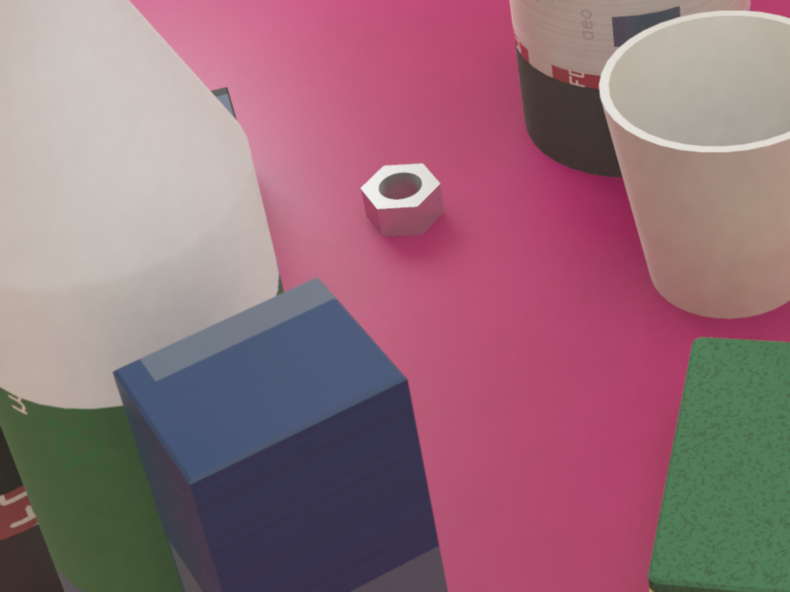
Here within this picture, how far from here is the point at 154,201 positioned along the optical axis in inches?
16.45

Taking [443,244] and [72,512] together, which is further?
[443,244]

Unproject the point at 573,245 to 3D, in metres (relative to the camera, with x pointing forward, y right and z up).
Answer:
(0.696, 0.064, 0.018)

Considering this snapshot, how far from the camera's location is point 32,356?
17.10 inches

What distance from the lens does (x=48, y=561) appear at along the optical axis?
22.90 inches

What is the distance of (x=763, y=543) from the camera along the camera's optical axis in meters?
0.533

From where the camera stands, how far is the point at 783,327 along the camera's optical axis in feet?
2.126

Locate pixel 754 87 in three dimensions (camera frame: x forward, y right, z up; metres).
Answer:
(0.662, 0.123, 0.071)

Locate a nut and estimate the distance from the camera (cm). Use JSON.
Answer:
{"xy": [402, 200], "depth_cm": 70.8}

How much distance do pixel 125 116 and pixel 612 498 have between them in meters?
0.248

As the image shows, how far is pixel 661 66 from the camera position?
657 millimetres

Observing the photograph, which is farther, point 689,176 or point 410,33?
point 410,33

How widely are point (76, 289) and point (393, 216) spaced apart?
299 millimetres

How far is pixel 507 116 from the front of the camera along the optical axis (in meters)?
0.762

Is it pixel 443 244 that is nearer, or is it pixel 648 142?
pixel 648 142

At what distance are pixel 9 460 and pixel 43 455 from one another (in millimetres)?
98

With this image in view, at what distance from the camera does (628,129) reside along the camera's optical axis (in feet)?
2.005

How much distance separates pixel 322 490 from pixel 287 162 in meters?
0.385
